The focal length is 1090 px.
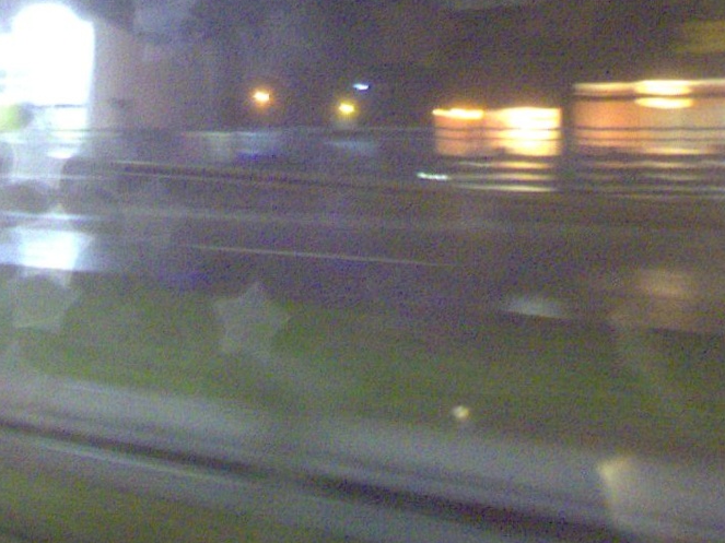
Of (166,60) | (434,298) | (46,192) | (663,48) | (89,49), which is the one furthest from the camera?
(166,60)

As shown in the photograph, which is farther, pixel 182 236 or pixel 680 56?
pixel 680 56

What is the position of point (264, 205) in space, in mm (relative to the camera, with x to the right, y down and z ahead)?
(-1481, -942, 16700)

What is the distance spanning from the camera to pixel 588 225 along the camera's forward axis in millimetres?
14586

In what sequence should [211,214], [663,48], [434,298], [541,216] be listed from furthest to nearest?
[663,48], [211,214], [541,216], [434,298]

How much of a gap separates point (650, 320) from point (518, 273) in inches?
115

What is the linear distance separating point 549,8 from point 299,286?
18.4 meters

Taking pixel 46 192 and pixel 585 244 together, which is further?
pixel 46 192

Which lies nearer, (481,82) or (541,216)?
(541,216)

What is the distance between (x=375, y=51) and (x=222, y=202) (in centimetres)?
1173

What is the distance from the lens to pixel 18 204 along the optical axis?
1821 cm

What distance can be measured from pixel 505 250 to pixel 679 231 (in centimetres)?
241

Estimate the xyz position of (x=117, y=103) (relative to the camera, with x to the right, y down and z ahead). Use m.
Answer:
(-8.49, -5.65, 37.37)

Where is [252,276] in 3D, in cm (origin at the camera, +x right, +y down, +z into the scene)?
(-106, 6, 1058)

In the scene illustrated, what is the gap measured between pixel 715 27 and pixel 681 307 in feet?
58.1

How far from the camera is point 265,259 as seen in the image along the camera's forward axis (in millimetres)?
12166

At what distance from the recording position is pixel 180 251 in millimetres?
12759

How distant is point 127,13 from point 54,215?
1006 inches

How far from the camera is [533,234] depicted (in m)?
14.8

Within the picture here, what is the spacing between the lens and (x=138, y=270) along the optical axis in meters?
10.9

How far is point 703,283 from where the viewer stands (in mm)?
10844

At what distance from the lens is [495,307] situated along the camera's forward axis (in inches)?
370

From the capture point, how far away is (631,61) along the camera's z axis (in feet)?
85.8
